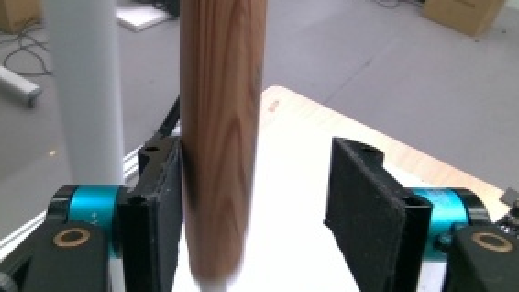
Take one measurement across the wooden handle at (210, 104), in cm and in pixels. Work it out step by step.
True size ≈ 1.9 cm
Edges: (182, 104), (259, 106)
Size in pixels = √((259 − 182)² + (106 − 104)²) = 77 px
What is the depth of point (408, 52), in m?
2.426
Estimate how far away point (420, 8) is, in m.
3.014
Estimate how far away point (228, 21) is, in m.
0.088
